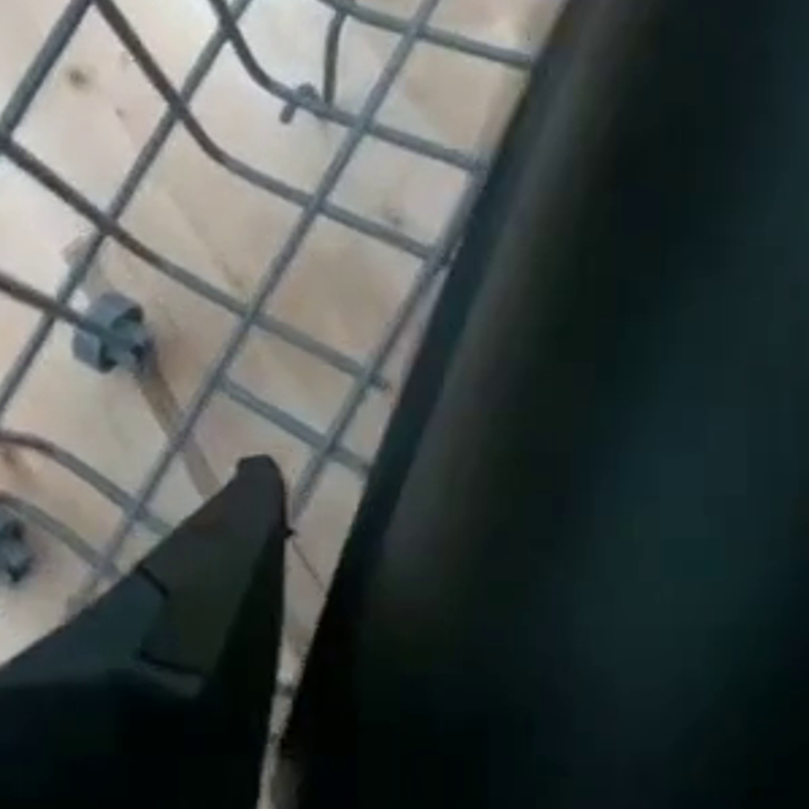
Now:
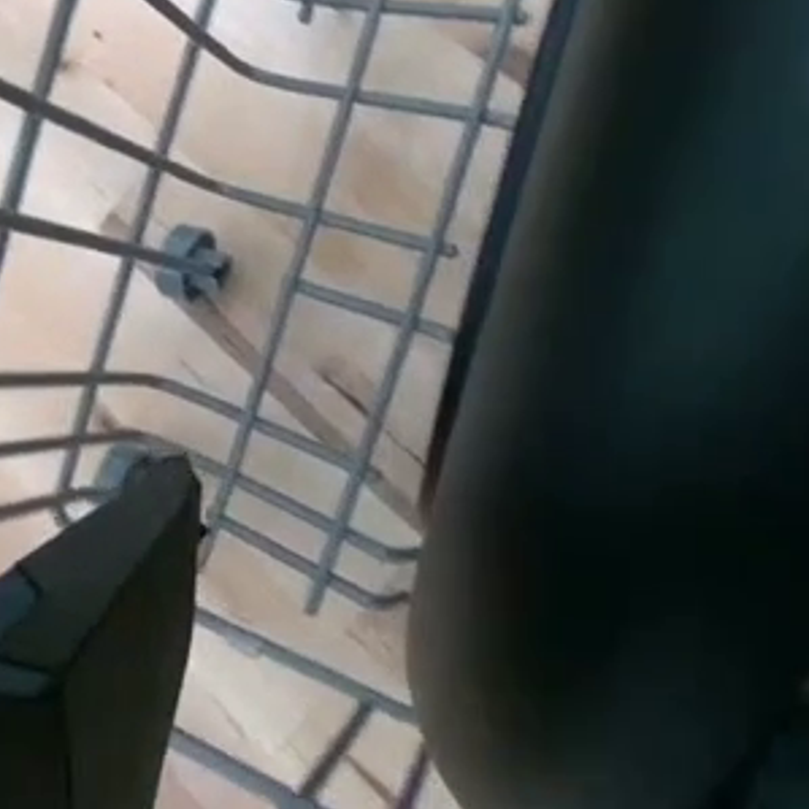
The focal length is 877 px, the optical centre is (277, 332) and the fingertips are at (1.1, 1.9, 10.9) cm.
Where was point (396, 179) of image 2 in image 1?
[344, 299]
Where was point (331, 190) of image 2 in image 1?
[275, 293]
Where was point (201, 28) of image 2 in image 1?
[183, 101]
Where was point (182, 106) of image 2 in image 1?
[145, 174]
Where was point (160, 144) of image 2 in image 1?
[114, 207]
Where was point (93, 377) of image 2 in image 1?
out of view
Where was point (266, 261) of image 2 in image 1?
[191, 349]
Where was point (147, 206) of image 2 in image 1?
[83, 267]
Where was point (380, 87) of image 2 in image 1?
[347, 205]
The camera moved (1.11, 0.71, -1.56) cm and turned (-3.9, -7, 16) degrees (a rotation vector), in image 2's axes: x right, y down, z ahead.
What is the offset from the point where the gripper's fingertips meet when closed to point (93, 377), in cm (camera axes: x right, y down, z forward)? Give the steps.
Same point in image 1: out of view, so can't triangulate
Estimated depth ≈ 30.1 cm
Right of the camera = (x - centre x) * depth / focal length = (93 - 277) * 30.1 / 877 = -6.3 cm
Down from the camera = (y - centre y) * depth / focal length = (377 - 332) * 30.1 / 877 = 1.5 cm
Offset = (right, down, depth) - fingertips = (-6.3, 1.5, 30.1) - (1.1, 1.9, 10.9) = (-7.4, -0.4, 19.2) cm
Would closing now pinch that exact spot? no
